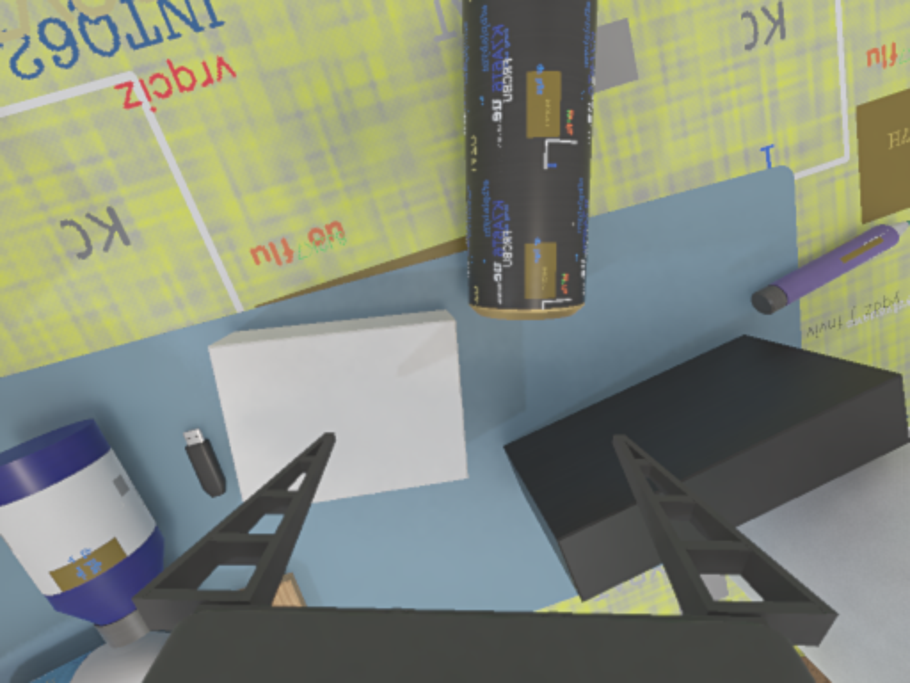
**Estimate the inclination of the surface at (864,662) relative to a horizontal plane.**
Roughly 89°.

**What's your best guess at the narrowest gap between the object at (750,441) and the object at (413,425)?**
Roughly 25 mm.

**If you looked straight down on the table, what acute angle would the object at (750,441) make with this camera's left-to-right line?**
Roughly 23°.

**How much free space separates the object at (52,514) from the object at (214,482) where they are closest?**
Roughly 24 mm.

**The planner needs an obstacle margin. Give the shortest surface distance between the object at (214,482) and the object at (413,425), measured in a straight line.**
Roughly 18 mm.

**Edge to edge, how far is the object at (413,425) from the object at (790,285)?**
Roughly 175 mm.

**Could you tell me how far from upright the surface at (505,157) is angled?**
Roughly 54°.

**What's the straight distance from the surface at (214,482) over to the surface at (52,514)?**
Roughly 59 mm.

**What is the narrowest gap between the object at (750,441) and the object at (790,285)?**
Roughly 13 mm.

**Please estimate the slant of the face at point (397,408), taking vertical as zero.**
Roughly 90°.

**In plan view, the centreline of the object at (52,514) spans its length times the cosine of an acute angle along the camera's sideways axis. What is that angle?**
Roughly 73°.

